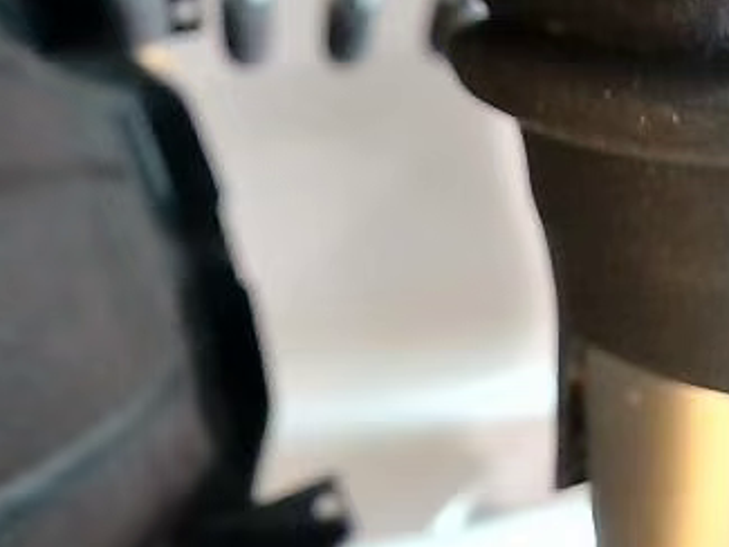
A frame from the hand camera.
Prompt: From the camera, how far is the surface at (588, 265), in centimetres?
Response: 6.7 cm.

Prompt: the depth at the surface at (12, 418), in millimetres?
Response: 118 mm.

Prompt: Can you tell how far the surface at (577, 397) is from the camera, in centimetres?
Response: 7.4 cm.

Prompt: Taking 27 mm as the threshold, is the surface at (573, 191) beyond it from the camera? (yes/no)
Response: Yes.

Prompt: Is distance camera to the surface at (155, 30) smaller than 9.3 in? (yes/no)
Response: Yes.

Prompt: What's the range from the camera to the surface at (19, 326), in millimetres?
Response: 126 mm.

